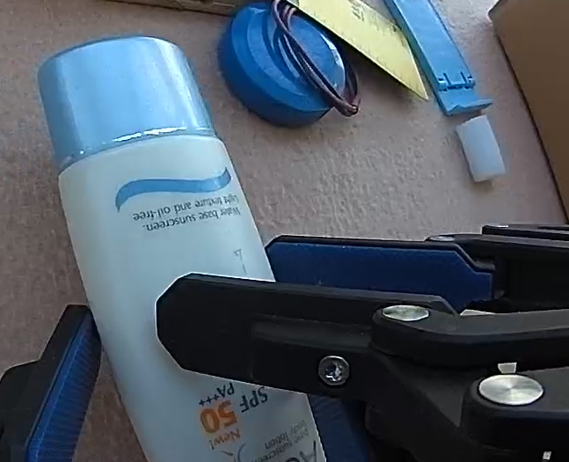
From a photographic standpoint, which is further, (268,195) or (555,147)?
(555,147)

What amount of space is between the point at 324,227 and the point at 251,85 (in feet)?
0.180

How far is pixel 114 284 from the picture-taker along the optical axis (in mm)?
108

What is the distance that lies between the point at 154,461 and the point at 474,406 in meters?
0.083

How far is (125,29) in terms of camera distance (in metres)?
0.172

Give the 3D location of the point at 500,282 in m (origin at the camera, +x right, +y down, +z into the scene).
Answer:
(0.050, 0.012, 0.118)

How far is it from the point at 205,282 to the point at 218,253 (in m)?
0.021

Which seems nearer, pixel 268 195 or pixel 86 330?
pixel 86 330

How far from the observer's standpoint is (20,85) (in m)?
0.146

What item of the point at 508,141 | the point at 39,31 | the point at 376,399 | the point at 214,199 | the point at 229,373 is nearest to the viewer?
the point at 376,399

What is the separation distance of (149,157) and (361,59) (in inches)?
5.90

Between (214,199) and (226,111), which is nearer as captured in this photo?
(214,199)

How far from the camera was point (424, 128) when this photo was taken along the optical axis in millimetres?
240

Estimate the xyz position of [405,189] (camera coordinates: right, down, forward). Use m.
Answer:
(0.050, -0.016, 0.219)

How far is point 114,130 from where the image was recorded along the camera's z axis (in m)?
0.111

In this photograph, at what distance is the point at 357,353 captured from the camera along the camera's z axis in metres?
0.076

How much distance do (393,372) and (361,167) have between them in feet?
0.483

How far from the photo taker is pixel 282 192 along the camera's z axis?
186 millimetres

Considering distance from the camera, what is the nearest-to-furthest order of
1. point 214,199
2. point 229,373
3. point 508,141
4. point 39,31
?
point 229,373
point 214,199
point 39,31
point 508,141

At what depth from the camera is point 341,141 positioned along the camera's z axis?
0.208 m

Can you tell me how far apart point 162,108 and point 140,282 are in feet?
0.131

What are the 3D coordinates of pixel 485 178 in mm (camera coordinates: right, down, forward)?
(95, -23, 243)

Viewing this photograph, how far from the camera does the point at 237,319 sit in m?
0.092
